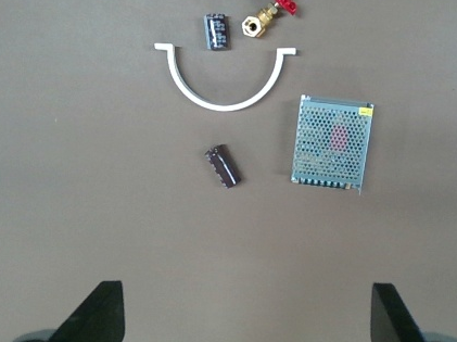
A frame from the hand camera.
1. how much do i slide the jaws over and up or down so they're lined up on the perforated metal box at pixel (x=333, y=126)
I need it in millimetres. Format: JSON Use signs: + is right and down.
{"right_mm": 93, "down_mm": -53}
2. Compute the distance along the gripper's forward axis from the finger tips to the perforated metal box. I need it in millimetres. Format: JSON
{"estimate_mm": 425}
